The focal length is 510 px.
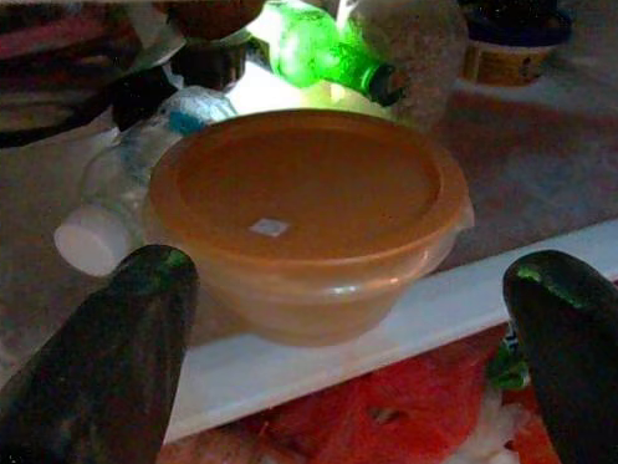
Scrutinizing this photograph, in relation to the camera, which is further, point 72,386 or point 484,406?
point 484,406

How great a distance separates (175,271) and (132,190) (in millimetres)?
178

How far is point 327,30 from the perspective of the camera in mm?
405

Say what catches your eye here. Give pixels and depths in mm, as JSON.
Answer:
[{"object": "bowl", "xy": [306, 198], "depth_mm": 218}]

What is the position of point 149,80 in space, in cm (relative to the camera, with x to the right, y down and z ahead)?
(-10.9, -10.4, 35.3)

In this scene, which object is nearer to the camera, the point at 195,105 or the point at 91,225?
the point at 91,225

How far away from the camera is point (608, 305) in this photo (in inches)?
2.91

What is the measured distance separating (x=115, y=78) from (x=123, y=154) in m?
0.098

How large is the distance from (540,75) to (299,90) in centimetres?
22.1

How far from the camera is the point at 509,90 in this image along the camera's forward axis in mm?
465

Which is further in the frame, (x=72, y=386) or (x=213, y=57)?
(x=213, y=57)

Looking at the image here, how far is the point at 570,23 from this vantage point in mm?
441

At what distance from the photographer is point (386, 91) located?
14.85 inches

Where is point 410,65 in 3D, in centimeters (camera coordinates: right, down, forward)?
(7.6, -12.4, 37.9)

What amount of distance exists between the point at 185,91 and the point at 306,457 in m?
0.277

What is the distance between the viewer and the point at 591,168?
0.381 metres

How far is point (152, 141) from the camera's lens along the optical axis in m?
0.276

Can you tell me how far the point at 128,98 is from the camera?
350 mm
